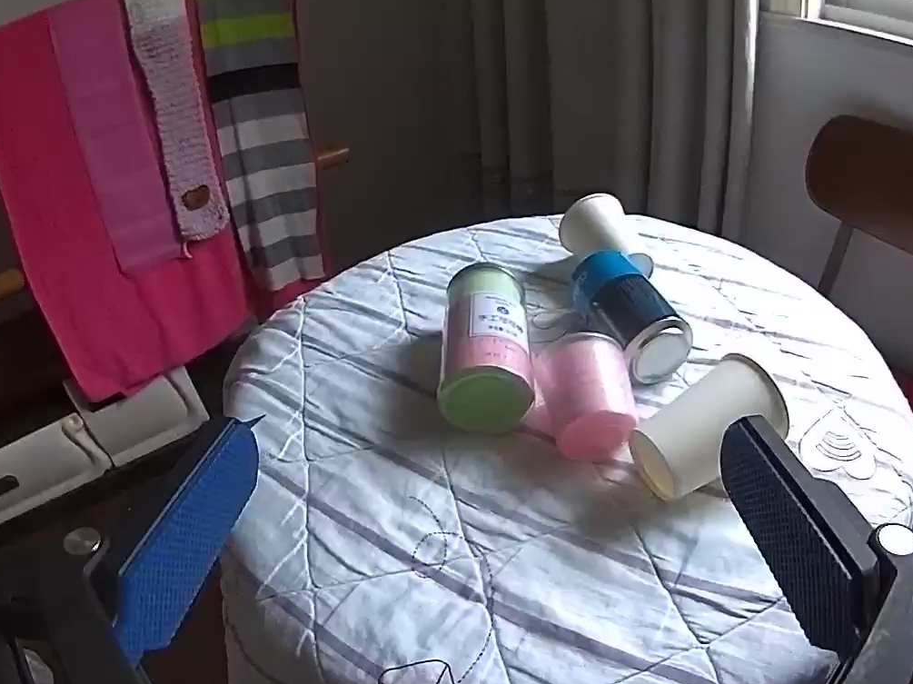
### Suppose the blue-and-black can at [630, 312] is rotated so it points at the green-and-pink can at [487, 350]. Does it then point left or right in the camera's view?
left

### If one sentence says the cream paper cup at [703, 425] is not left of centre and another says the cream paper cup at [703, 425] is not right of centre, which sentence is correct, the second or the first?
the first

